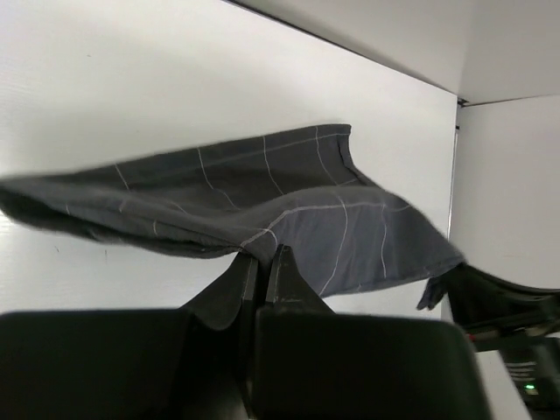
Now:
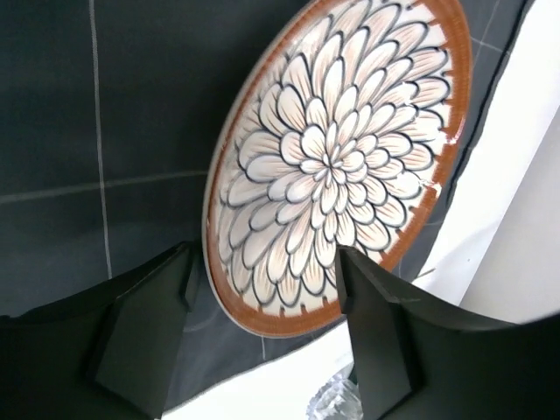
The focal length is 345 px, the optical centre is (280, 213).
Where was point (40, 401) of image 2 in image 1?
on the gripper
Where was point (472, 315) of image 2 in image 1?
on the gripper
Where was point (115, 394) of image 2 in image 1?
on the gripper
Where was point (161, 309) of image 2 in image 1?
on the gripper
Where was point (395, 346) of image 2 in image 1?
on the gripper
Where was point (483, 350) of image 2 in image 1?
on the gripper
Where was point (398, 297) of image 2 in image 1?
on the gripper
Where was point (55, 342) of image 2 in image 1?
on the gripper
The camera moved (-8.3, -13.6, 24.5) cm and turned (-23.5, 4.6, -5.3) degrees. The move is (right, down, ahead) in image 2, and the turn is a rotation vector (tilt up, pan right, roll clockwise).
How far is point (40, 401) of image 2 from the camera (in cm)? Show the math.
Match in image 1: it moves with the camera, so can't triangulate
Estimated depth ≈ 6.1 cm
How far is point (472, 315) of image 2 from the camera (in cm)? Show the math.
Match in image 1: it moves with the camera, so can't triangulate
Estimated depth ≈ 7.5 cm
